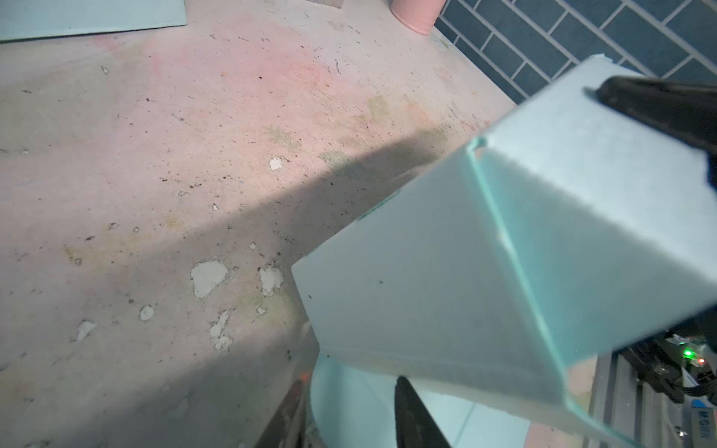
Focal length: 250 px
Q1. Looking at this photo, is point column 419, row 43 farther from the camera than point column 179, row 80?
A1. Yes

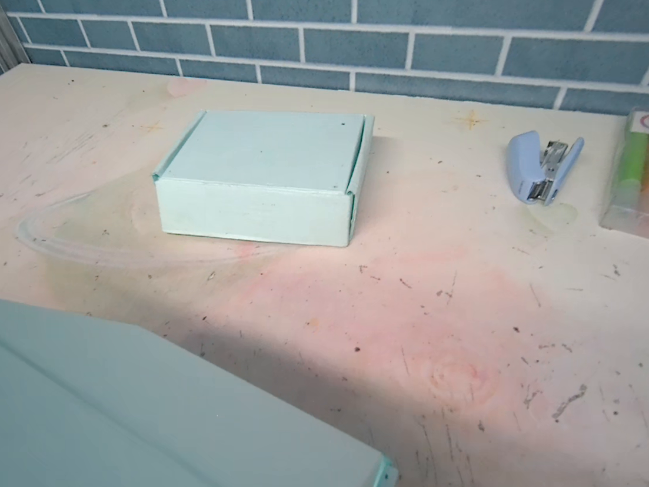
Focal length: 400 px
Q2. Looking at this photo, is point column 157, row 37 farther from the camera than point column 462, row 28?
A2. Yes

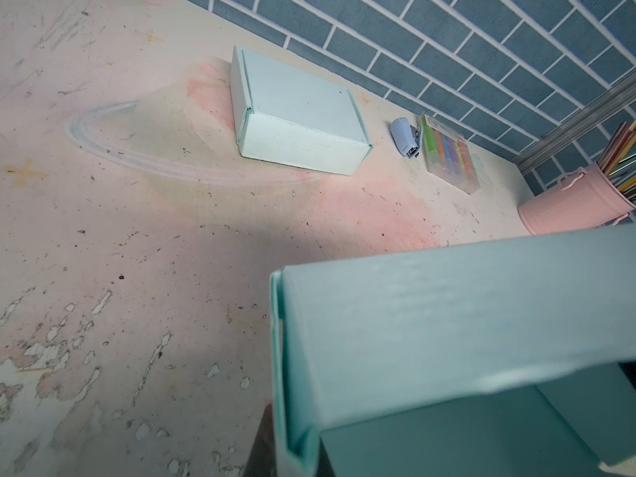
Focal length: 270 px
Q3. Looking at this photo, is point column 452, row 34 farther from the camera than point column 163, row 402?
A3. Yes

